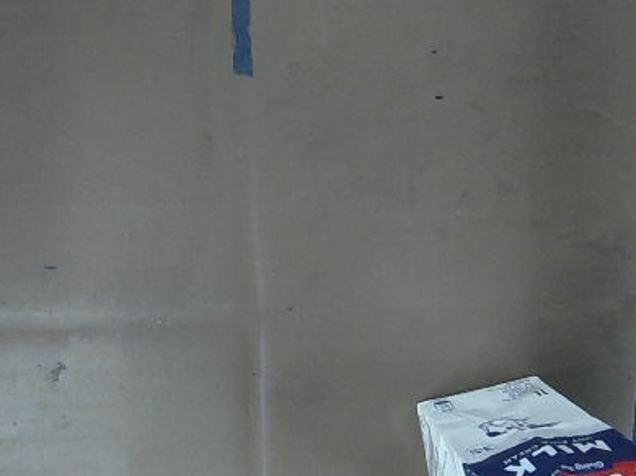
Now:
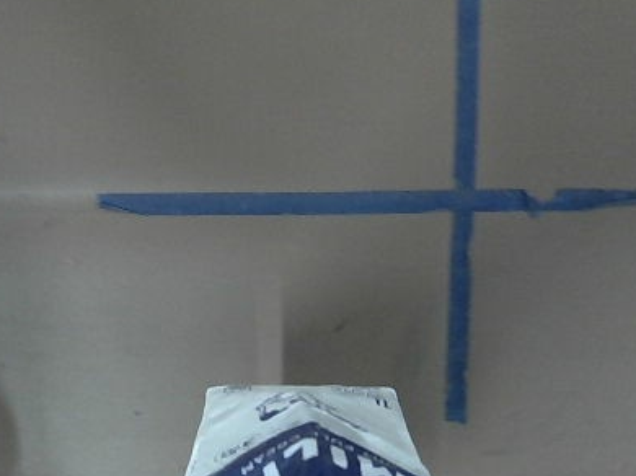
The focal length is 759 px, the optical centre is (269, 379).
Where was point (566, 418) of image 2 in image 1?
[339, 67]
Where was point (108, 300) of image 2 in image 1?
out of view
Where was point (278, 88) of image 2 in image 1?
out of view
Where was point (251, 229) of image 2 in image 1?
out of view
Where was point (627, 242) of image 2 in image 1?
out of view
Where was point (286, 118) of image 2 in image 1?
out of view
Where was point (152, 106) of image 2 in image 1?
out of view
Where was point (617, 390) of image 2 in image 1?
[381, 40]
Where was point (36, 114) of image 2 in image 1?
out of view
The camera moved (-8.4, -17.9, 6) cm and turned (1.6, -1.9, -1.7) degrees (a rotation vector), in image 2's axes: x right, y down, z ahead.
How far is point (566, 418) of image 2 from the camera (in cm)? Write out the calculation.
In image 1: (339, 67)
Lens distortion: small
Corrected for the turn = (339, 67) rotated by (-1.6, 1.9, 1.7) degrees = (372, 93)
Disparity in y = 93 - 418 = -325 px
Pixels from centre = 93 - 379 = -286 px
Depth = (focal length · move down - pixels from centre · move ahead) / disparity = (759 · (-17.9) - (-286) · 6) / (-325) = (-13586.1 - (-1716)) / (-325) = -11870.1 / (-325) = 36.5 cm
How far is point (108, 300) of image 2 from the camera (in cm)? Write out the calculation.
In image 1: out of view, so can't triangulate
Depth by eye ≈ 35.9 cm
